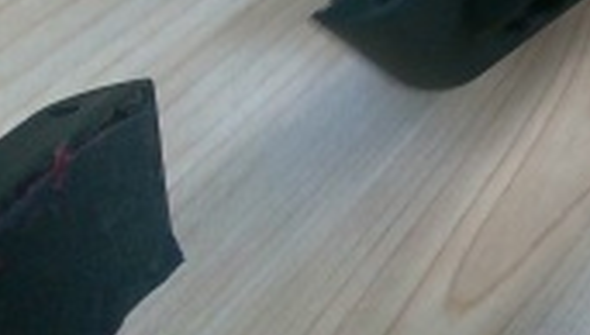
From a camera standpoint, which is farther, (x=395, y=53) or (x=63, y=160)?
(x=395, y=53)

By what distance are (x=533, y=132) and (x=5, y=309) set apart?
118 mm

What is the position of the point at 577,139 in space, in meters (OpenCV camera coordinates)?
(0.063, -0.006, 0.158)

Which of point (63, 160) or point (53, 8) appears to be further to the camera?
point (53, 8)

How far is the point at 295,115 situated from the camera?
6.43 inches

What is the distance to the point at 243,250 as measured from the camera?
0.150 m

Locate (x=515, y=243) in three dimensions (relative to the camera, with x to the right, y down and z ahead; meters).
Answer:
(0.045, 0.016, 0.148)

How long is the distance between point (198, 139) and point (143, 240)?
0.225 feet

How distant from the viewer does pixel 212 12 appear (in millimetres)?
177

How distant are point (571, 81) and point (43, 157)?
12.5 centimetres

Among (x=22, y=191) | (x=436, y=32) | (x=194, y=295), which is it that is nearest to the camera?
(x=22, y=191)

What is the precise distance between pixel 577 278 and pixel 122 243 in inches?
3.69

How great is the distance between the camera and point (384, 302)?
14.4 centimetres

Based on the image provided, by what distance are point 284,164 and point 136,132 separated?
0.070m

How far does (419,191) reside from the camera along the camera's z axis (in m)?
0.154

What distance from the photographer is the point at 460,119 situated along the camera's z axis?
0.162 meters

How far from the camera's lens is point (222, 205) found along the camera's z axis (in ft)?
0.506

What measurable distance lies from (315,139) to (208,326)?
43 mm

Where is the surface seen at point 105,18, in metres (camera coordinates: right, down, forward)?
(-0.041, -0.034, 0.176)

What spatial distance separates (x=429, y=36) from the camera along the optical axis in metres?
0.105

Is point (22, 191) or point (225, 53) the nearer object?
point (22, 191)

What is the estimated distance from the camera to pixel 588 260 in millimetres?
146

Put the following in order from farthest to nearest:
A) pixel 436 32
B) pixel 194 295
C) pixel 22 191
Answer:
pixel 194 295 → pixel 436 32 → pixel 22 191
